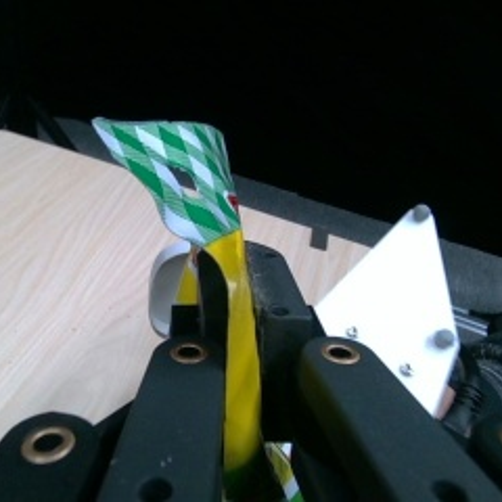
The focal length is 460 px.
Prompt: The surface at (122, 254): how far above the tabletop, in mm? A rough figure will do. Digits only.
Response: 0

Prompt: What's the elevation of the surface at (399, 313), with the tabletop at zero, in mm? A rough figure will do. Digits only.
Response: 234

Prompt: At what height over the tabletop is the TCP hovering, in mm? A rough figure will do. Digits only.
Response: 271

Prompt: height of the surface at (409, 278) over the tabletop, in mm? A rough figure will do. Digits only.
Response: 240

